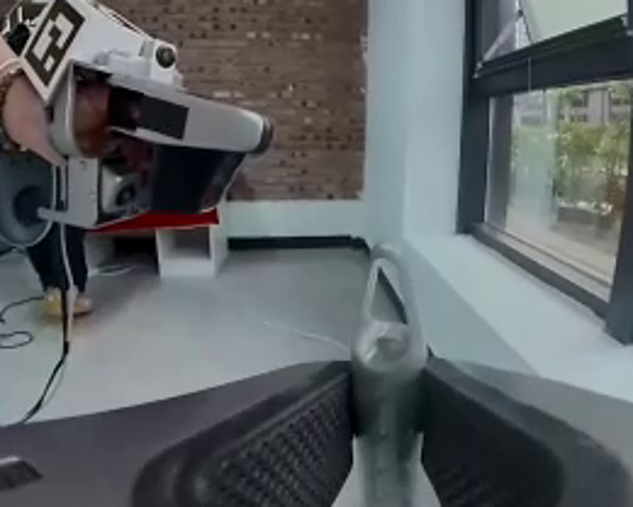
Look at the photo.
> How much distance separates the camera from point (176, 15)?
239 cm
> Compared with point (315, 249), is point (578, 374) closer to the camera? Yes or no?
yes
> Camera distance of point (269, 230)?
290 cm
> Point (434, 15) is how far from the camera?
136 cm
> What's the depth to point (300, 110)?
266 cm
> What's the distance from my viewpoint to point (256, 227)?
289 cm
